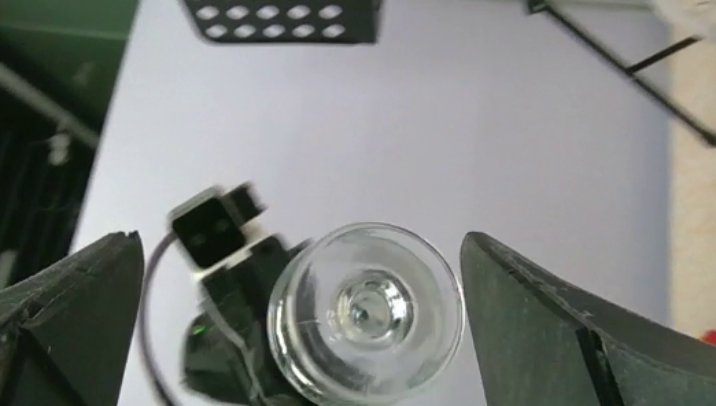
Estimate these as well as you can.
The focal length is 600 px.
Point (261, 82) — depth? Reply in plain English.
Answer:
Relative to the camera, point (261, 82) sits at a depth of 102.7 centimetres.
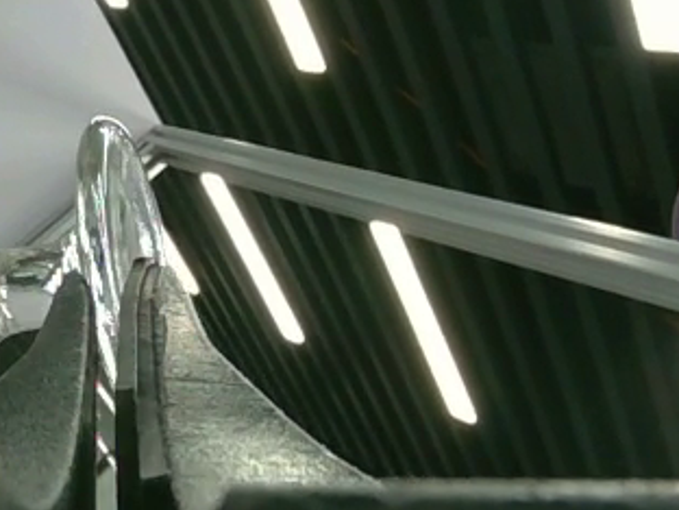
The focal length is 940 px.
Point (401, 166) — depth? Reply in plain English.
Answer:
Relative to the camera, point (401, 166) sits at a depth of 273.2 centimetres.
